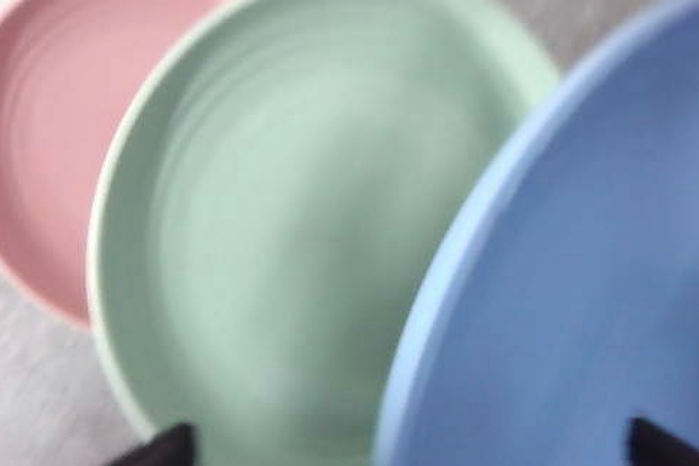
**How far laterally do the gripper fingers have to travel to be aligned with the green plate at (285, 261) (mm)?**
left 45 mm

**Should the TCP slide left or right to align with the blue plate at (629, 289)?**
right

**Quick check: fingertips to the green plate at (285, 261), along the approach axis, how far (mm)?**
117 mm

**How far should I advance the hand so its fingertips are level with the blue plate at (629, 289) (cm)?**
4.0 cm

